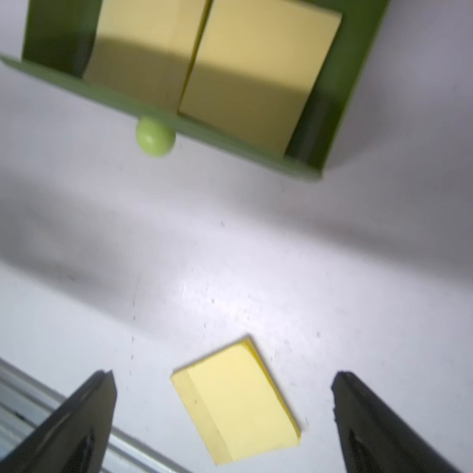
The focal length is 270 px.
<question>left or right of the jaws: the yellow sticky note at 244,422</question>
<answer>right</answer>
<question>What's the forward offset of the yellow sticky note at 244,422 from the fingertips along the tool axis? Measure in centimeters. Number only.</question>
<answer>6.2</answer>
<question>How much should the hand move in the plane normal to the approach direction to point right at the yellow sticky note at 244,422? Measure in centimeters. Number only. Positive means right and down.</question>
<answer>(2.1, 12.6)</answer>
